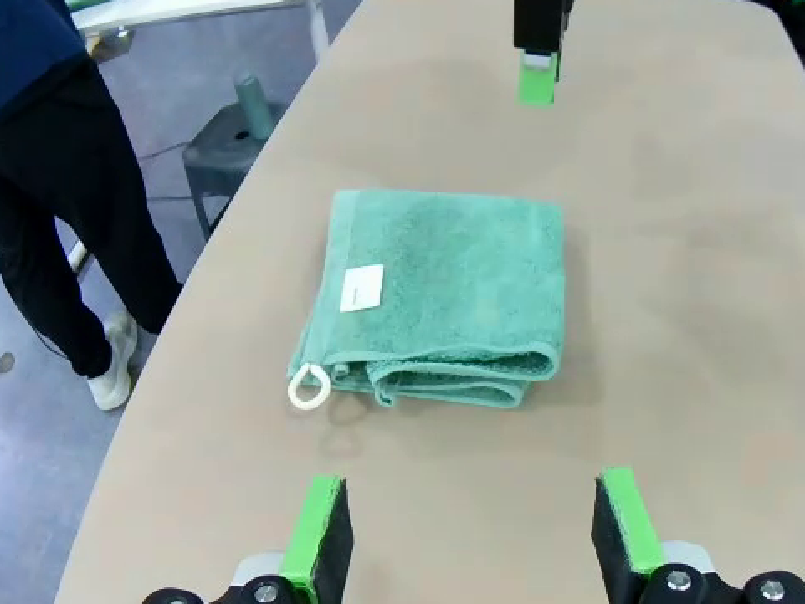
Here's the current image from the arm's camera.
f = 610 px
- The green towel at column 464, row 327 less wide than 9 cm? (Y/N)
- N.
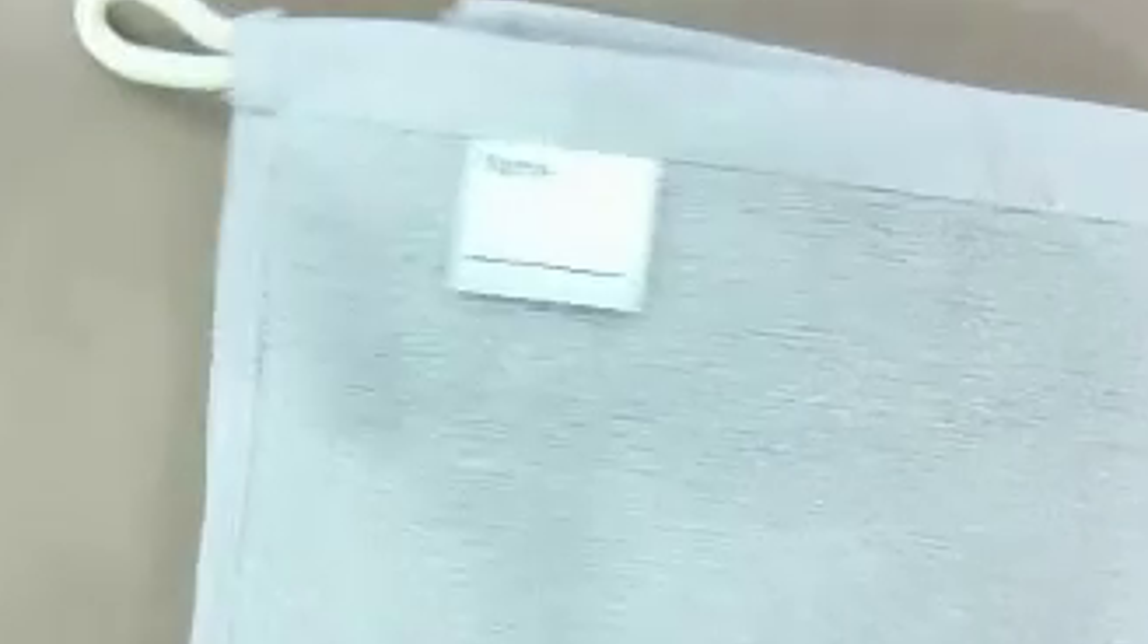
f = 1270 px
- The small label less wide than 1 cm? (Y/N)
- N.
